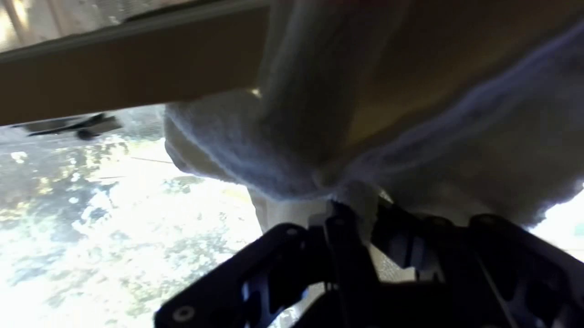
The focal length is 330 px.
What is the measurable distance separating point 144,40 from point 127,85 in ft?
0.069

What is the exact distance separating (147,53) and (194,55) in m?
0.019

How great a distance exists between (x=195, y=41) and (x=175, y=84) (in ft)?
0.063

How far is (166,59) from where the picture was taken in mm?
129

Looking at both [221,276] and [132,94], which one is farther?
[132,94]

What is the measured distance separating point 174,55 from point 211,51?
1.5cm

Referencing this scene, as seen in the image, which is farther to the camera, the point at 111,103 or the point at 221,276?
the point at 111,103

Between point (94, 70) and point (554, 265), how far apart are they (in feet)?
0.577

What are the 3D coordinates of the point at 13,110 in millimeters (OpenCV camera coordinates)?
(-126, -25, 150)

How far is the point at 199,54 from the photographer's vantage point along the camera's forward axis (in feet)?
0.415

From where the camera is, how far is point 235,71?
128 millimetres

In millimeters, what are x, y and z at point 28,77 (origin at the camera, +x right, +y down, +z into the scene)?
(-113, -38, 142)

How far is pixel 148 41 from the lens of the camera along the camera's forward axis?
0.416 feet

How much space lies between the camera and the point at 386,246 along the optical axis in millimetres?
144

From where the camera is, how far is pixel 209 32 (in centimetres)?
12.2

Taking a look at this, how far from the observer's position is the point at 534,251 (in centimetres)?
10.5

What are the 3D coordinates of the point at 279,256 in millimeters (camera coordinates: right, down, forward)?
(-5, 30, 110)

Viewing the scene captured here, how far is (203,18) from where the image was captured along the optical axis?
0.120 metres

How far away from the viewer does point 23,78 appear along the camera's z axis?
0.469ft
